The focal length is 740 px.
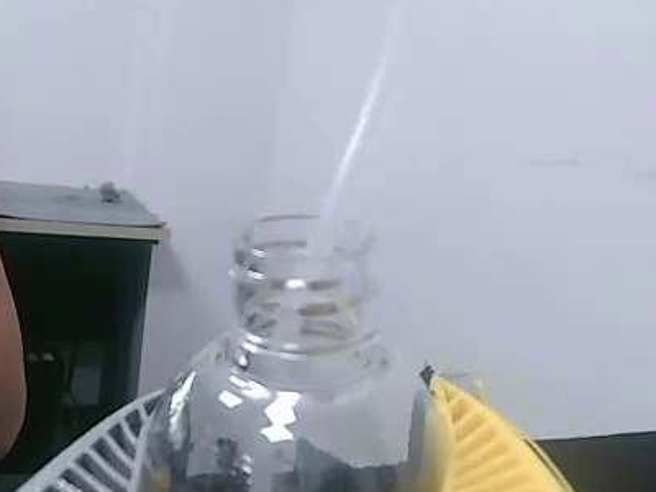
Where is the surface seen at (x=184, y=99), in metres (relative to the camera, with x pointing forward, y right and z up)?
(1.665, -0.322, 0.329)

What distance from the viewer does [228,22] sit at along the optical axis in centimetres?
163.7

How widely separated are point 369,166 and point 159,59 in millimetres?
618

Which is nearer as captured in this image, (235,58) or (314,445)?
(314,445)

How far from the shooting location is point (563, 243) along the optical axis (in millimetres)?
944

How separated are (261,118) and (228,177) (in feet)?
0.50

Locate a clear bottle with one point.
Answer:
(305, 420)

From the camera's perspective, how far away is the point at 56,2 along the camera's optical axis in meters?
1.58

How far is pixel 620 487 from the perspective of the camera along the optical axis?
0.56 m

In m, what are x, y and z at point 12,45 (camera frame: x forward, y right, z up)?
(1.572, -0.673, 0.428)

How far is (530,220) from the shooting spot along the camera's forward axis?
0.99 metres

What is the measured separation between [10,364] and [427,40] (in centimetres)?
81.7

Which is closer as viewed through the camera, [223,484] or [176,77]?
[223,484]

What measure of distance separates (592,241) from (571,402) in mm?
196

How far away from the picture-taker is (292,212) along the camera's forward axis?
155.0 centimetres

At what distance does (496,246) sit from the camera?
1.04 metres

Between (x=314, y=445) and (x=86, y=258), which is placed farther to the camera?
(x=86, y=258)

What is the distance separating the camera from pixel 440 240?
1.14 metres
